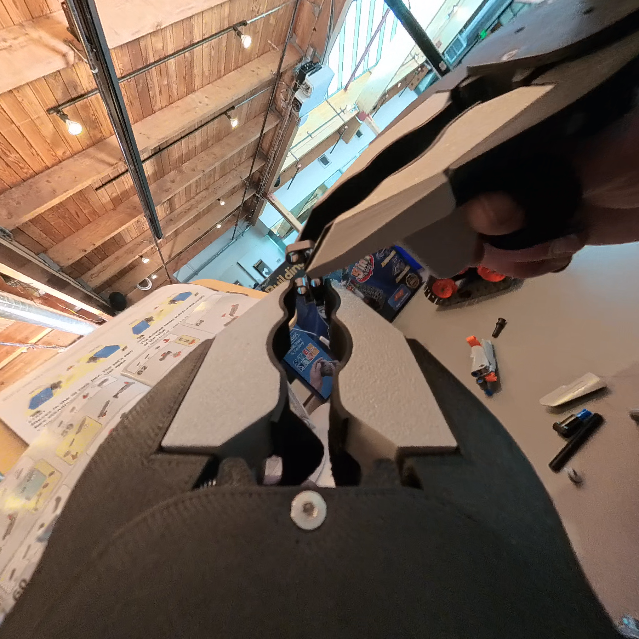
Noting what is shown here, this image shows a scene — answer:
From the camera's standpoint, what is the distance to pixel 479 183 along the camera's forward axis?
99 millimetres

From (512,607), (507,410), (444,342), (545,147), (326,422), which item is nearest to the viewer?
(512,607)

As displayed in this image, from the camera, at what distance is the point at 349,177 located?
0.448 feet

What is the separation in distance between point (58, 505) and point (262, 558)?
0.307 meters

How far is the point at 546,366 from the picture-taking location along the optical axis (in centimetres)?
24.9

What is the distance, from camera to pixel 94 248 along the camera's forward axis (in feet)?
14.361

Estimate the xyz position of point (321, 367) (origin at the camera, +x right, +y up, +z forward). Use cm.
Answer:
(0.3, -8.4, 50.6)

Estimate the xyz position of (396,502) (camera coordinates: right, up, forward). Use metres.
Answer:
(0.013, -0.032, 0.051)

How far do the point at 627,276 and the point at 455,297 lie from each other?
0.191m

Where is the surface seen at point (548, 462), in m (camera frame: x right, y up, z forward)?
(0.151, -0.093, 0.195)

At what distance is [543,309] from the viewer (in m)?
0.300

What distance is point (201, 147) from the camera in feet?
15.063

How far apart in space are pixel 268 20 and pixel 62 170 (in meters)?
3.123

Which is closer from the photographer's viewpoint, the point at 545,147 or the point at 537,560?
the point at 537,560

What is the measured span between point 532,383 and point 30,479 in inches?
17.67

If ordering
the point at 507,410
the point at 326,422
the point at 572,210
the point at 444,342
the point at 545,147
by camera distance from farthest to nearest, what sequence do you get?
1. the point at 326,422
2. the point at 444,342
3. the point at 507,410
4. the point at 572,210
5. the point at 545,147

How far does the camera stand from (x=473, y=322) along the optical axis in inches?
14.51

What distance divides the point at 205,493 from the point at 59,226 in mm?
5002

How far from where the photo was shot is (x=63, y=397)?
0.321 meters

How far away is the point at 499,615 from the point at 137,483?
0.063 m

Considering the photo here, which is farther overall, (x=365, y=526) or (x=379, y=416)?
(x=379, y=416)

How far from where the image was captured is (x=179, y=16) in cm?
233.2
